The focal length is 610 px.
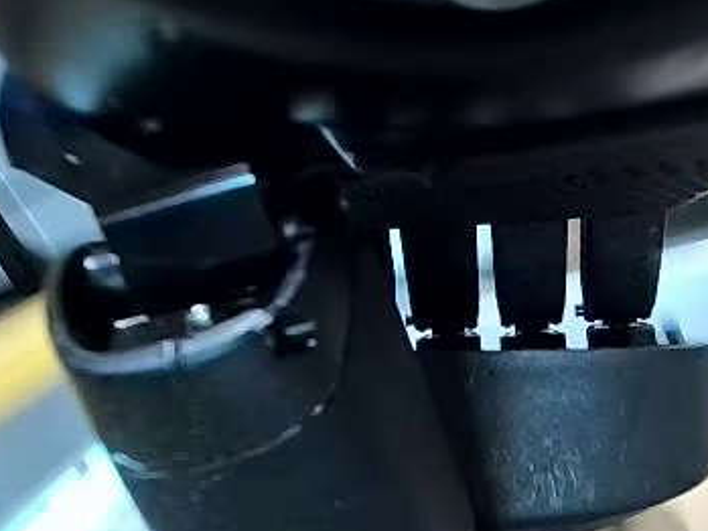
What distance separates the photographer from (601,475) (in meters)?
0.092

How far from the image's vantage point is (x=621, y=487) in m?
0.092

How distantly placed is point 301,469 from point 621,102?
0.049 meters

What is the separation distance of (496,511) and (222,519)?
0.043 meters

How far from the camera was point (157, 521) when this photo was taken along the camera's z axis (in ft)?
0.233

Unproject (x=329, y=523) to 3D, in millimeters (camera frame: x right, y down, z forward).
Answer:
(-3, 30, 68)

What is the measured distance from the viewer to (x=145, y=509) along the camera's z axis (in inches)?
2.82

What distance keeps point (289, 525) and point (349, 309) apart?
26 mm

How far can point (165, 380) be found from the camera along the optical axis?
6.4 cm

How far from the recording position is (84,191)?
70 millimetres

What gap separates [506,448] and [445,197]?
1.70 inches

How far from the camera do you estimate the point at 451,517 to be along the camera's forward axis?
0.075 metres

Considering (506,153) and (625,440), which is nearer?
(506,153)

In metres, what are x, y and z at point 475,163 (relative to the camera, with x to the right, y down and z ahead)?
(0.012, -0.010, 0.064)

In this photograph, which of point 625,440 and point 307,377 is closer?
point 307,377

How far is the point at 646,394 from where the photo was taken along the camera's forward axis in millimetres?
94

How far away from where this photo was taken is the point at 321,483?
67 millimetres

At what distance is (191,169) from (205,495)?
0.035 meters

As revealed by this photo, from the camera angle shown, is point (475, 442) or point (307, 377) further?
point (475, 442)

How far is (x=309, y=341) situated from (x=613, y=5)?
4.1cm

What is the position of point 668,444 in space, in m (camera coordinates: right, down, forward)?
(0.054, 0.030, 0.095)
